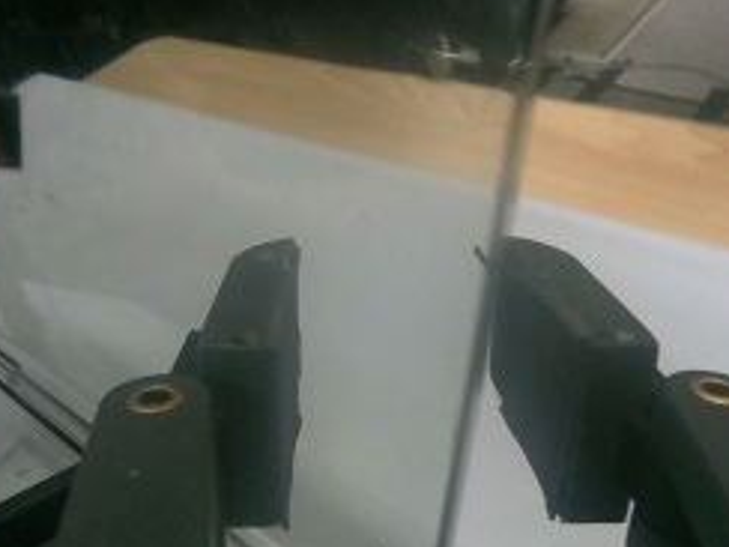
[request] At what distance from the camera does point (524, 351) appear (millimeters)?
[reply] It's about 88 millimeters away.
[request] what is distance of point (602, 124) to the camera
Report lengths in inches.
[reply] Estimated at 13.3 inches.
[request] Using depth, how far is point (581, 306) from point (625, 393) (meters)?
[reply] I get 0.012 meters.
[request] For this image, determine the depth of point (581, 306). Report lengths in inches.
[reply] The camera is 3.2 inches from point (581, 306).
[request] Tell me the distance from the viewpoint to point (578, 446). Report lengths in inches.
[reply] The depth is 3.0 inches.
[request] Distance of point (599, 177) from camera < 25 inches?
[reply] Yes.
